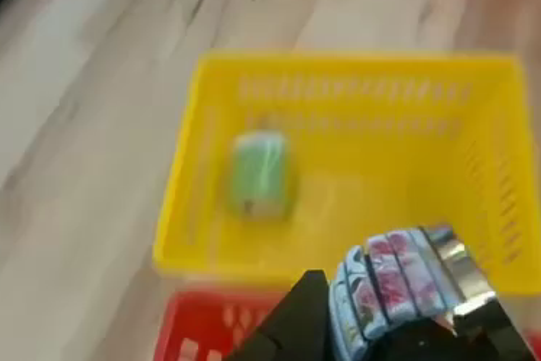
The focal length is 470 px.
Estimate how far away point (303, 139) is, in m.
0.27
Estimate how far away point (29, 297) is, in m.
0.24
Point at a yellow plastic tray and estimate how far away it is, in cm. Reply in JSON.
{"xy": [404, 126], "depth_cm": 25.3}
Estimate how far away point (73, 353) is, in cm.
23.1
